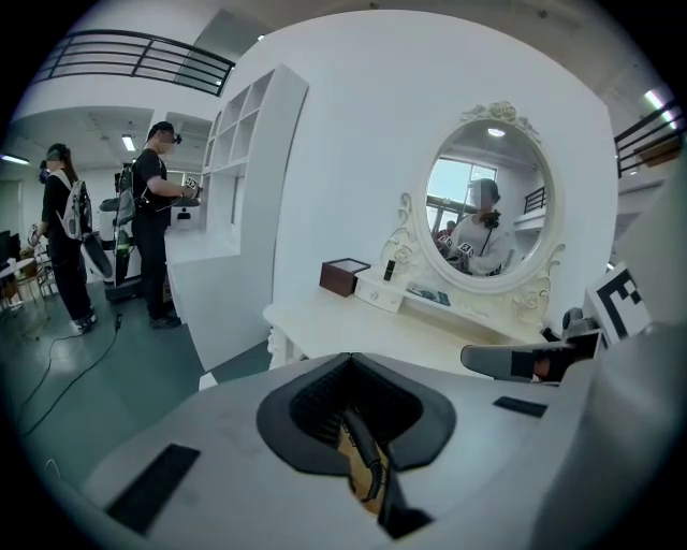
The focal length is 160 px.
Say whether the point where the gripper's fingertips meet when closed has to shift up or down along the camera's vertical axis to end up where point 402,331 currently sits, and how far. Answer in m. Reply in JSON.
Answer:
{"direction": "down", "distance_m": 0.109}

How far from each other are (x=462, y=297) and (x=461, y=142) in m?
0.562

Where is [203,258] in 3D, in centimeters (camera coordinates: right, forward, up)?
(-70.8, 64.9, 8.5)

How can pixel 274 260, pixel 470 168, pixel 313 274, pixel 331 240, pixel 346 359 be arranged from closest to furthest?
pixel 346 359
pixel 470 168
pixel 331 240
pixel 313 274
pixel 274 260

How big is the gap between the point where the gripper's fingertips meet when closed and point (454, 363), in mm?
390

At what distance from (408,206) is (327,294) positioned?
432 millimetres

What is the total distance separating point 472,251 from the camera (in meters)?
0.479

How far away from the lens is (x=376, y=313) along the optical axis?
51.9 centimetres

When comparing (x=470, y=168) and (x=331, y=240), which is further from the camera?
(x=331, y=240)

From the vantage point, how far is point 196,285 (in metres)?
0.649

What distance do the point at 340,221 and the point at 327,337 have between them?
54.3 cm

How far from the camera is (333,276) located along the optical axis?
1.925 ft

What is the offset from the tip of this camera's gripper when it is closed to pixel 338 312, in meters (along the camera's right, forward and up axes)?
(-0.031, 0.375, -0.058)

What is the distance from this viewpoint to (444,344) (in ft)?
1.341

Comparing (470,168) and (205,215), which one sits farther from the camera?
(205,215)

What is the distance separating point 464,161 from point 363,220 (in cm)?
45.5

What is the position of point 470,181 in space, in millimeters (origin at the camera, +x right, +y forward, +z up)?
(433, 436, 330)

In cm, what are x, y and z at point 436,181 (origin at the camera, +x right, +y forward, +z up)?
(32.4, 49.2, 34.1)

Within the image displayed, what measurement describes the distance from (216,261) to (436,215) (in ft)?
3.364

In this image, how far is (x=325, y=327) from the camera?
0.406 metres

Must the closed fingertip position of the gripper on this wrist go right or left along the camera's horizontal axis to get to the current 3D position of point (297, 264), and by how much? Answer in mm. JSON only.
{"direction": "left", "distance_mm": 296}

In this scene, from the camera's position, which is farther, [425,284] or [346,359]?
[425,284]

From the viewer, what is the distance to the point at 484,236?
45.2 centimetres

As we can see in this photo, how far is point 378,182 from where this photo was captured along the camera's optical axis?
0.604m

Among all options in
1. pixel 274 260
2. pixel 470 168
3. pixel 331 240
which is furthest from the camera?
pixel 274 260

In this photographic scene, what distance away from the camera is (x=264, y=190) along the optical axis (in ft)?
2.636

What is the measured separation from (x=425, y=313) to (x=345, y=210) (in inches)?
21.93
